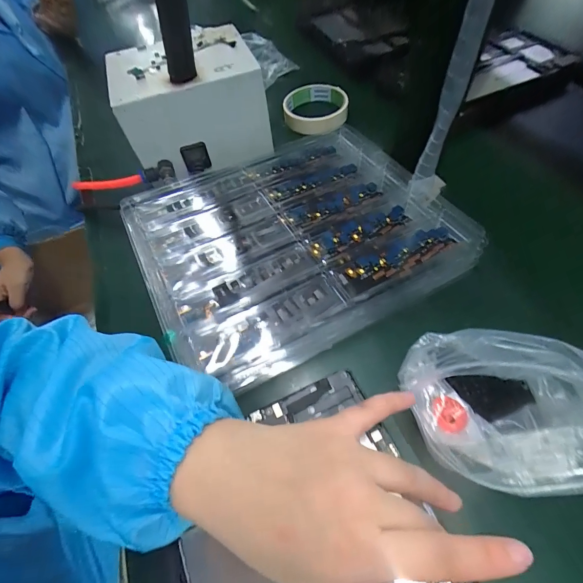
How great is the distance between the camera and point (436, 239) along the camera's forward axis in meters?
0.307

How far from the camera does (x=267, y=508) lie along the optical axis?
0.159 m

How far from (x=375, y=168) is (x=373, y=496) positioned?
306 millimetres

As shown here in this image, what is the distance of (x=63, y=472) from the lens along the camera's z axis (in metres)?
0.177

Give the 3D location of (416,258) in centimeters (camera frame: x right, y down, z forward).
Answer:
(11.0, -2.9, 29.7)

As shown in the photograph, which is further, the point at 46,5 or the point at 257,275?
the point at 46,5

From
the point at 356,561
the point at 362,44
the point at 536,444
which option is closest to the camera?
the point at 356,561

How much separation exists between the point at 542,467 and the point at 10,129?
3.024 ft

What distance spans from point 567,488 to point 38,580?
0.376 metres

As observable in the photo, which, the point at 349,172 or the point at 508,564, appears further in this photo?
the point at 349,172

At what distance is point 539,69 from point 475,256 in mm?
342

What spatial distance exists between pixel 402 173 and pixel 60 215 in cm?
74.7

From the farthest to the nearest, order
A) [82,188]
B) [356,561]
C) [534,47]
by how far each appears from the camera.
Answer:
1. [534,47]
2. [82,188]
3. [356,561]

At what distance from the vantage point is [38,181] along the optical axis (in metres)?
0.710

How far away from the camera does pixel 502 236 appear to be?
2.496ft

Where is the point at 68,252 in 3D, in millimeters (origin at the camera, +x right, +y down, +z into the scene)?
(-427, -75, 644)

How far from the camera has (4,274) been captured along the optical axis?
524 mm

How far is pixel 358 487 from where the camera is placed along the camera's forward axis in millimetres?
164

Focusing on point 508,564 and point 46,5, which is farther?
point 46,5

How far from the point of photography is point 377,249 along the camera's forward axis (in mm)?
307

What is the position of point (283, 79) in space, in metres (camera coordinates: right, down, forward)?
(-0.013, -0.354, 0.563)

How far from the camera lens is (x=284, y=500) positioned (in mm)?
157

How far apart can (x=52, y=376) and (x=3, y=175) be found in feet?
2.275
